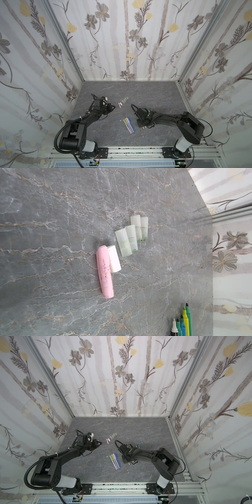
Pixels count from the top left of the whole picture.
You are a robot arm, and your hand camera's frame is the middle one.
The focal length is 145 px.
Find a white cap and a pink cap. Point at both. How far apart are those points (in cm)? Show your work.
White cap: pixel (114, 259), depth: about 18.2 cm
Pink cap: pixel (105, 272), depth: about 16.9 cm
Offset across the image: about 1.8 cm
Depth offset = 18.2 - 16.9 = 1.3 cm
Distance = sqrt(offset across the image^2 + depth offset^2) = sqrt(1.8^2 + 1.3^2) = 2.2 cm
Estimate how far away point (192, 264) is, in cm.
44.9
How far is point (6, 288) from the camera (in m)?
0.113
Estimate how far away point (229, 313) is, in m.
0.665
